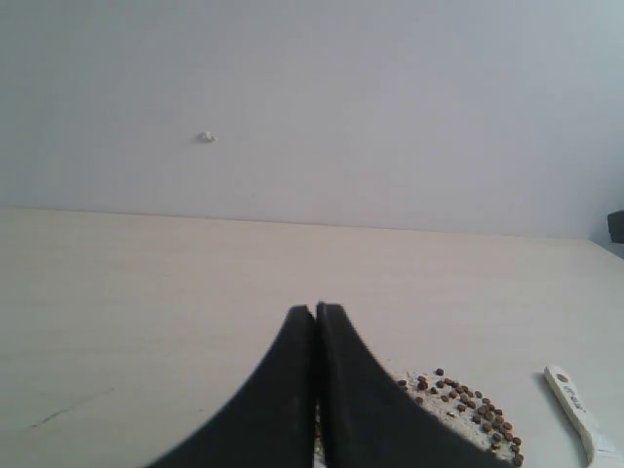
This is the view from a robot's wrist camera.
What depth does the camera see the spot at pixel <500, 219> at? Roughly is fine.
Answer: 36 in
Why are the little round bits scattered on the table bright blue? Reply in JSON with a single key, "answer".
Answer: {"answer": "They aren't blue; the little round bits are brown."}
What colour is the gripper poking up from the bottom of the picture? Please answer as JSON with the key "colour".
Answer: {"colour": "black"}
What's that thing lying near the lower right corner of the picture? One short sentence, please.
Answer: It's a slim, whitish, handle-like object with a rounded end.
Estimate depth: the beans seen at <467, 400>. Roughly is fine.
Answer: 19 in
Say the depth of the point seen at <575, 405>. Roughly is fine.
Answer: 20 in
